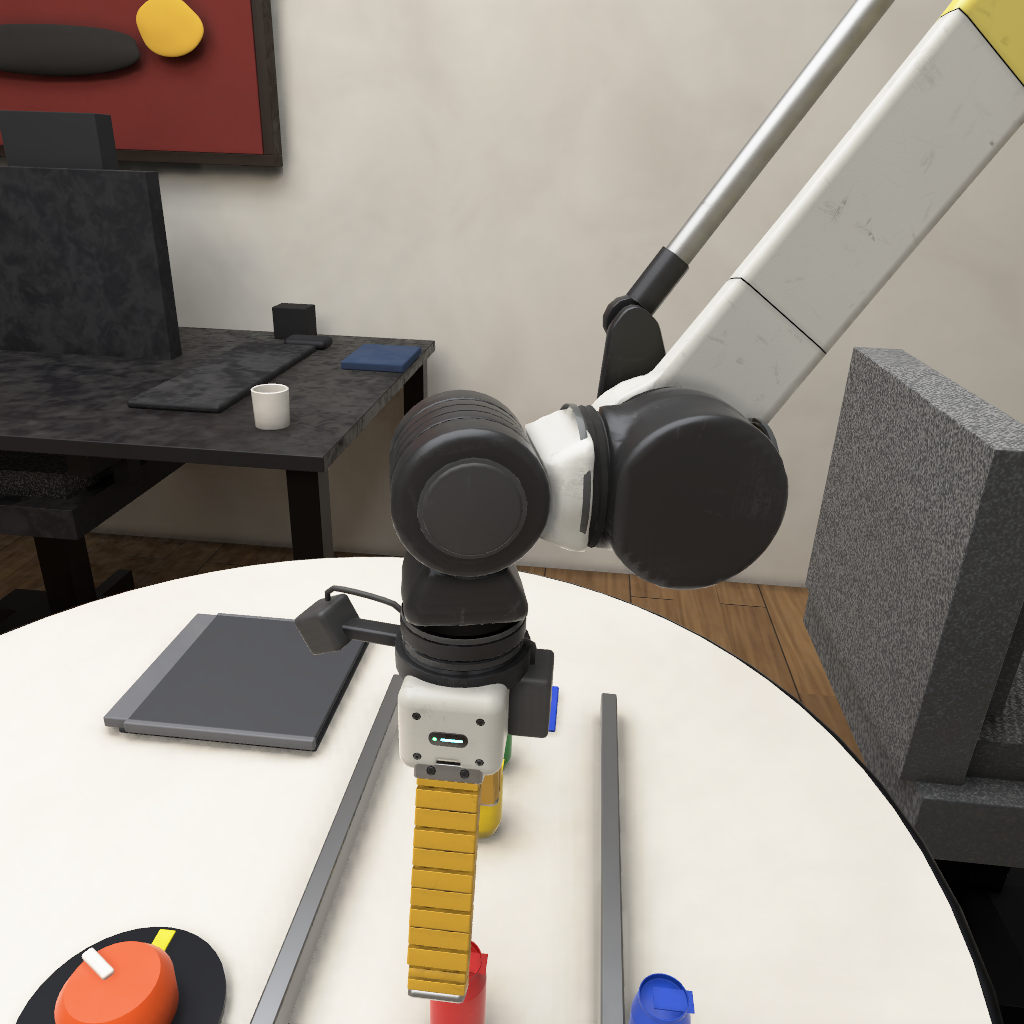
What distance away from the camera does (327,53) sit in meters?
2.14

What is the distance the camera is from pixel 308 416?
1627mm

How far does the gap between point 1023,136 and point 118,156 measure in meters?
2.42

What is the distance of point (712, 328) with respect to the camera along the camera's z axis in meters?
0.38

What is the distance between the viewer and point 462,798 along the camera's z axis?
1.282 ft

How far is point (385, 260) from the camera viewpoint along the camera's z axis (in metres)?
2.34

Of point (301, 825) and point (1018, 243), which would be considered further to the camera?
point (1018, 243)

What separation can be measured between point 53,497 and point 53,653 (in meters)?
0.96

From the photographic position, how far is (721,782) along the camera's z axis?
75.1cm

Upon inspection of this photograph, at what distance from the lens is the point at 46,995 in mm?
533

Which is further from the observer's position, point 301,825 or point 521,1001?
point 301,825

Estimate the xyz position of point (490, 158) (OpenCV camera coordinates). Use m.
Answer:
(-0.059, -0.976, 2.204)

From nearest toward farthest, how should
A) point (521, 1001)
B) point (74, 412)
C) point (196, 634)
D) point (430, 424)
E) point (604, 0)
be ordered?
point (430, 424)
point (521, 1001)
point (196, 634)
point (74, 412)
point (604, 0)

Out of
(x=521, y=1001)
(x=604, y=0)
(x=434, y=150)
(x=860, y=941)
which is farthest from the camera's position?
(x=434, y=150)

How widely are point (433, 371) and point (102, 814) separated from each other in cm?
190.5

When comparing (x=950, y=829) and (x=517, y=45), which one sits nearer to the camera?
(x=950, y=829)

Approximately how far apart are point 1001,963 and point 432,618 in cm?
139.8

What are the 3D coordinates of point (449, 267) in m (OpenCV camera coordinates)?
(-0.183, -0.714, 2.332)

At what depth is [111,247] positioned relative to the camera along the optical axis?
1928 millimetres

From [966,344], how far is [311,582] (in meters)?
2.04

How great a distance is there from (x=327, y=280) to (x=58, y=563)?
1078 millimetres

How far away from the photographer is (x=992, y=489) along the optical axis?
88.3 centimetres

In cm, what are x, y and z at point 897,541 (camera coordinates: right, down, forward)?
(53.7, 4.1, 111.2)
